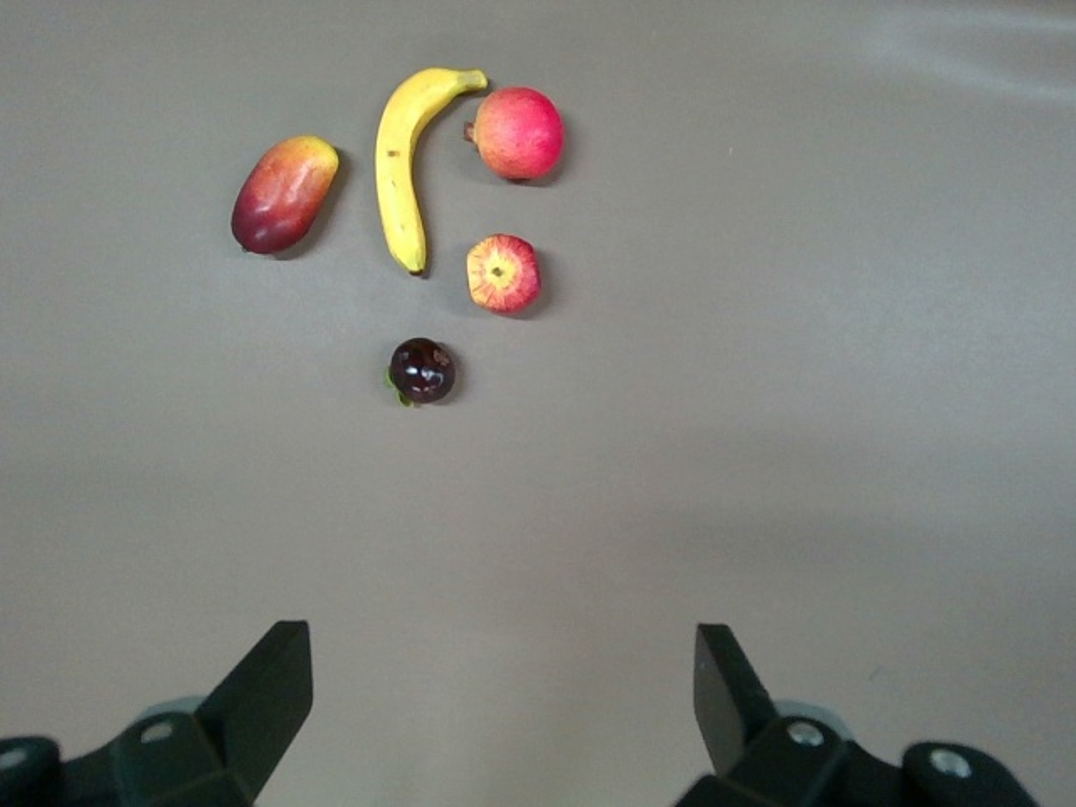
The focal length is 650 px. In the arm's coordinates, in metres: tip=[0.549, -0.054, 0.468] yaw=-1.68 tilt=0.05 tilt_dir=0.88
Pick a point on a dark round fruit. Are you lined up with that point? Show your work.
Dark round fruit: at (421, 369)
Going straight down, the gripper lands at: (556, 445)
Gap right in the image ≈ -0.118 m
Gap up in the image ≈ 0.078 m
Image right, in the arm's axes = (cos(yaw), sin(yaw)) = (cos(-1.68), sin(-1.68)) = (-0.109, -0.994)
Image up, in the arm's axes = (-sin(yaw), cos(yaw)) = (0.994, -0.109)
Move = gap right × image right + gap up × image up = -0.118 × (-0.109, -0.994) + 0.078 × (0.994, -0.109) = (0.090, 0.109) m
Goal = tip + move = (0.549, -0.054) + (0.090, 0.109) = (0.639, 0.055) m
Length of the move = √(0.090² + 0.109²) = 0.141 m
Lined up (within 0.02 m)? 0.141 ≥ 0.02, so no
